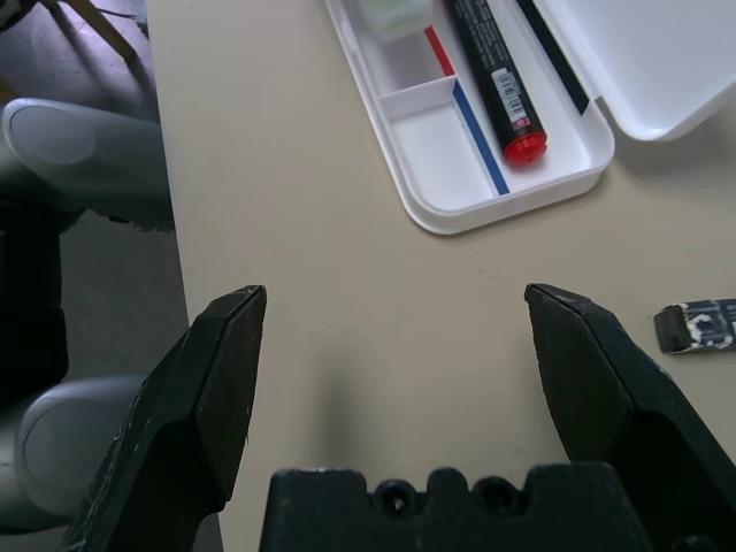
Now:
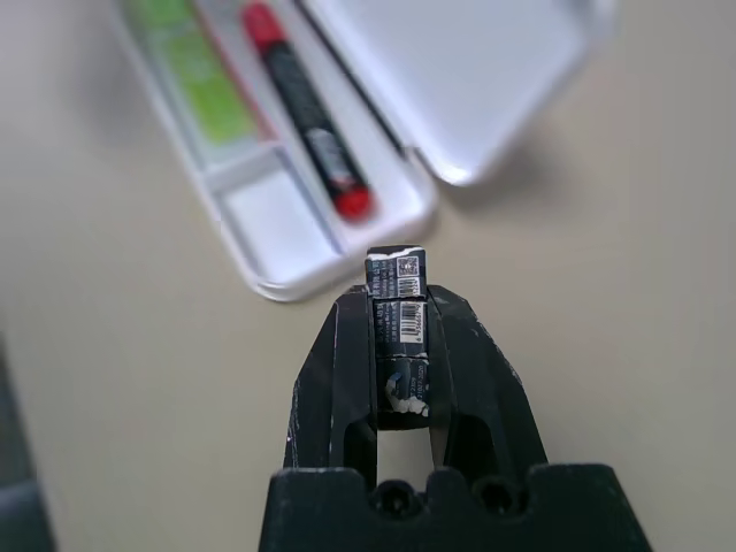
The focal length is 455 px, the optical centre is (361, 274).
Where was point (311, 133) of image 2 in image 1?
[491, 72]
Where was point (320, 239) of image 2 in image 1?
[482, 180]
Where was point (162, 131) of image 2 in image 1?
[338, 58]
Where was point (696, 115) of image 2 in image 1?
out of view
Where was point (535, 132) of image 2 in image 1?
[732, 105]
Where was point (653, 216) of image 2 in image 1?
out of view
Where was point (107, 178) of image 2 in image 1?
[282, 94]
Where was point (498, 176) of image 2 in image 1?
[681, 146]
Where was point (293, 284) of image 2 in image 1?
[451, 217]
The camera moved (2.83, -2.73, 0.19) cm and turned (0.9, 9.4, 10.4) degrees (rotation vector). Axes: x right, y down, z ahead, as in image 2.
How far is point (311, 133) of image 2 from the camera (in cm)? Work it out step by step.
In image 1: (491, 72)
Lens distortion: small
Without the rotation = (491, 72) rotated by (-0.9, -9.4, -10.4) degrees = (377, 73)
Disparity in x = 377 − 311 = 66 px
Pixels from centre = 377 − 361 = 16 px
Depth = (focal length × move right − pixels from centre × move ahead) / disparity = (455 × 2.83 − 16 × 0.19) / 66 = (1287.65 − 3.04) / 66 = 1284.61 / 66 = 19.5 cm
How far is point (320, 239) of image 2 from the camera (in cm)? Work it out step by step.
In image 1: (482, 180)
Lens distortion: small
Without the rotation = (482, 180) rotated by (-0.9, -9.4, -10.4) degrees = (387, 177)
Disparity in x = 387 − 320 = 67 px
Pixels from centre = 387 − 361 = 26 px
Depth = (focal length × move right − pixels from centre × move ahead) / disparity = (455 × 2.83 − 26 × 0.19) / 67 = (1287.65 − 4.94) / 67 = 1282.71 / 67 = 19.1 cm
